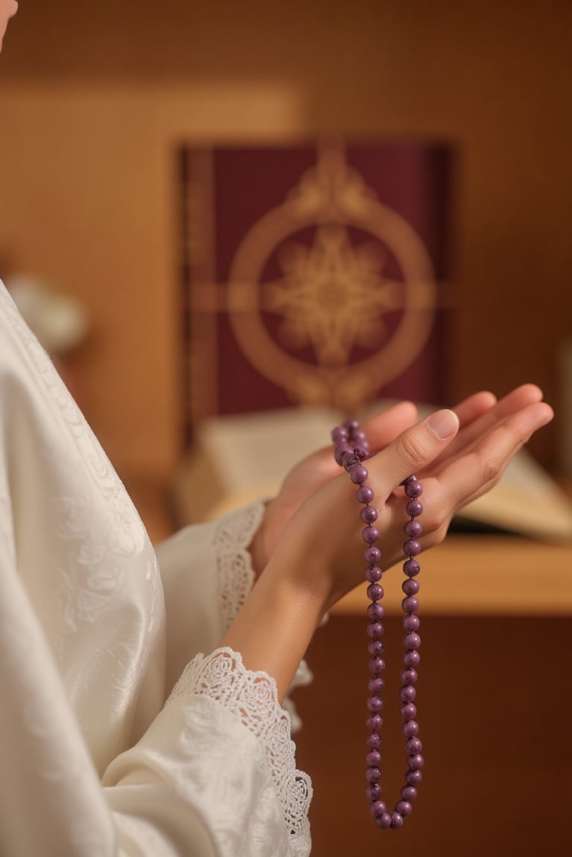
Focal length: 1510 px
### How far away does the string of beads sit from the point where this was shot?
Depth: 0.87 meters.

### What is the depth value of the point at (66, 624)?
Close to 0.84 meters.

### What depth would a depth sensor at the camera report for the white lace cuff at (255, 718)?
It's 0.82 meters away.

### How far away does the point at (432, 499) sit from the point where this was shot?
Around 0.86 meters.

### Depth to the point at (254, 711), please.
It's roughly 0.82 meters from the lens.

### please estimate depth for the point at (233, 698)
Its depth is about 0.82 meters.

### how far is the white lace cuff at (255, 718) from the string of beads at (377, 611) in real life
About 0.10 meters, straight-line.

